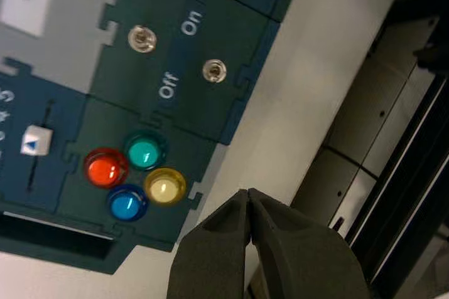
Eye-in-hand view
Question: Determine whether the bottom switch is wider than 0.7 centimeters. (yes/no)
Answer: Yes.

Question: What depth would a depth sensor at the camera report for the bottom switch? Tell me briefly.
Answer: Close to 20.1 centimeters.

